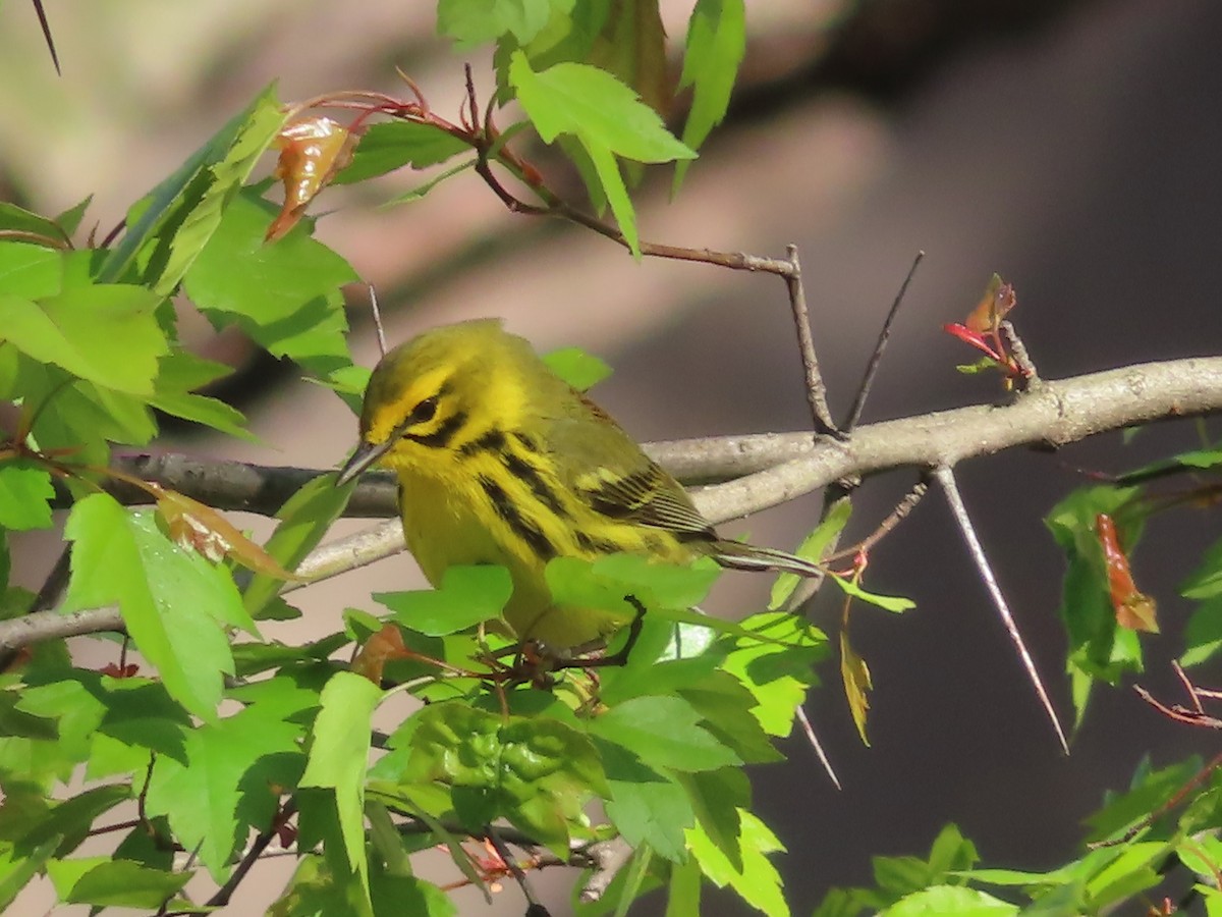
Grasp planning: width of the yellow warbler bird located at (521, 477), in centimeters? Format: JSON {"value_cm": 5}
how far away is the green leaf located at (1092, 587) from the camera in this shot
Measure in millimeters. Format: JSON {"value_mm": 441}
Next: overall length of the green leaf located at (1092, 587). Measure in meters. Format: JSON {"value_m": 0.05}
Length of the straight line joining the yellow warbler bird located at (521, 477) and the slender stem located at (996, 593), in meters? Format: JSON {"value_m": 0.11}
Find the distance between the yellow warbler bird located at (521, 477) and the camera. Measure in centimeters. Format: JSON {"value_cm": 45}
